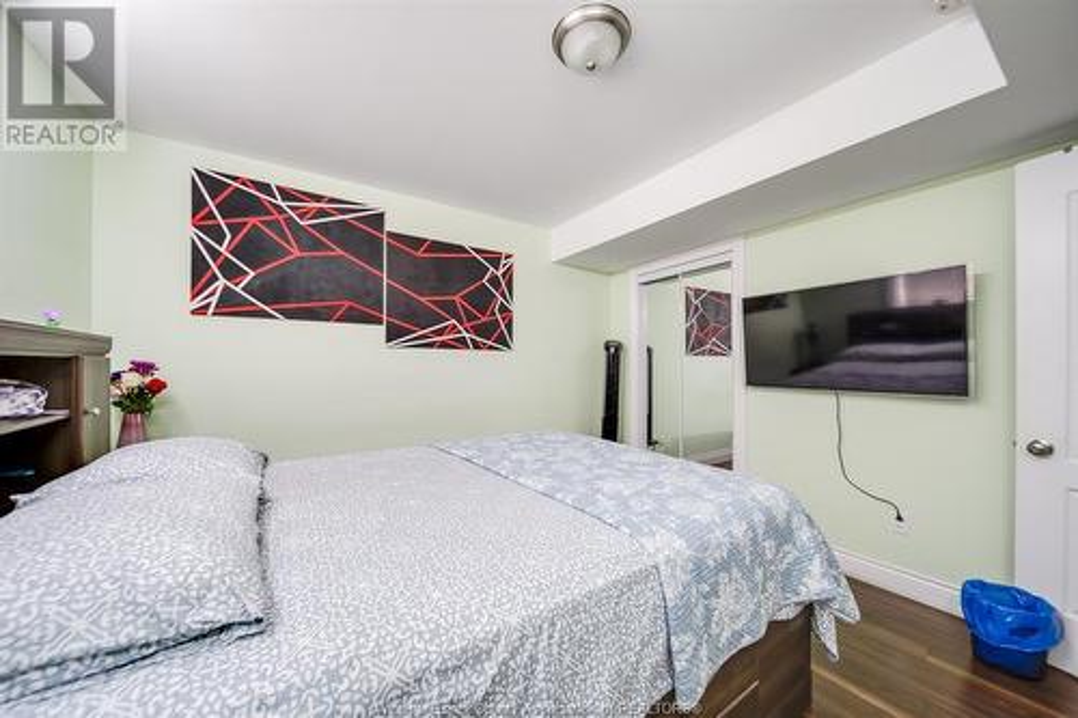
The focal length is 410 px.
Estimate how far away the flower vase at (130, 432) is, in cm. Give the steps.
Edges: (131, 413), (131, 445)
Actual size ≈ 15.5 cm
Size in the image = 445 - 413 = 32 px
Distance from the camera = focal length · actual size / size in the image = 410 · 15.5 / 32 = 198.6 cm
